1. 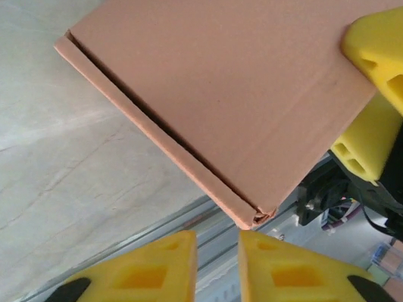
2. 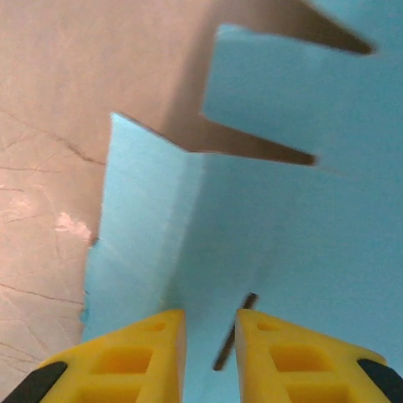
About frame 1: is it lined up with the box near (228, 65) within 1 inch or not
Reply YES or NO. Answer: NO
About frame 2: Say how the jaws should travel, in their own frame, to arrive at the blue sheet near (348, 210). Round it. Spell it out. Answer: right by two inches, up by one inch, forward by one inch
